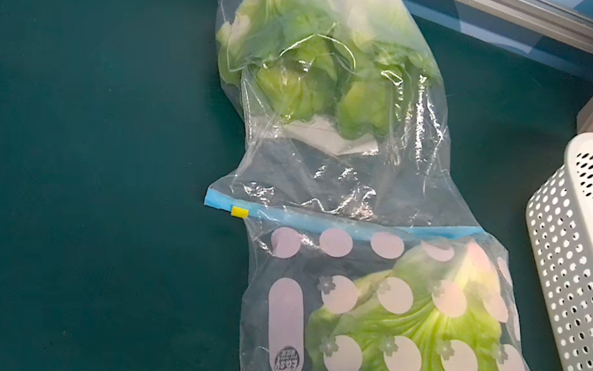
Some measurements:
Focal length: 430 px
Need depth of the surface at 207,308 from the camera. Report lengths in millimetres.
Close to 317 millimetres.
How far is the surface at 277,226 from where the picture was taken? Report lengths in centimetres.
Maybe 33.5 centimetres.
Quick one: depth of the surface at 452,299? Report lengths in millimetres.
I'd estimate 310 millimetres.
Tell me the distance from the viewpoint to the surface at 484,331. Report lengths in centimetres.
I'd estimate 30.6 centimetres.
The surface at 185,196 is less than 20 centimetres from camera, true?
No
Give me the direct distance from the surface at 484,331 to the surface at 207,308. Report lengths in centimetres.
That's roughly 19.9 centimetres.
